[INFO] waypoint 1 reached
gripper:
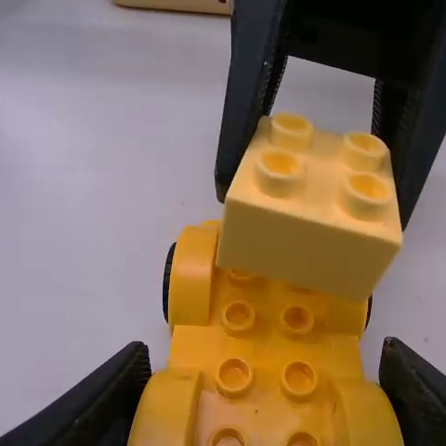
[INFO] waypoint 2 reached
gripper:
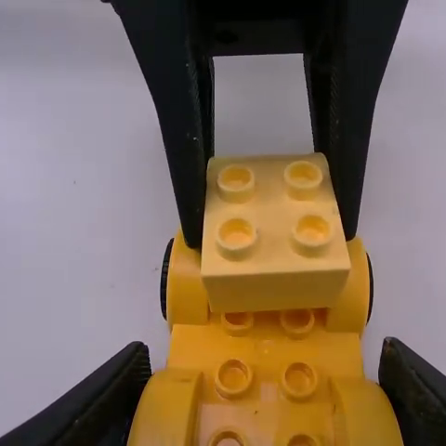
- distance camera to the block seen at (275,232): 0.087 meters
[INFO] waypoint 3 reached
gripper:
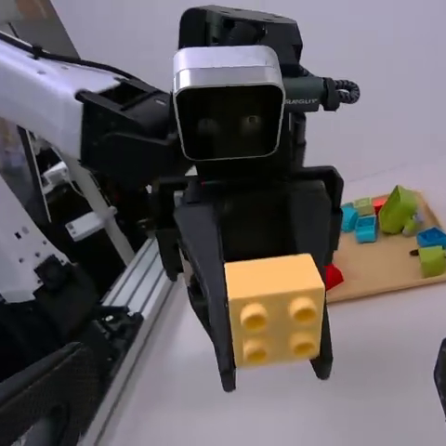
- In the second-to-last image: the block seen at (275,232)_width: 0.033 meters
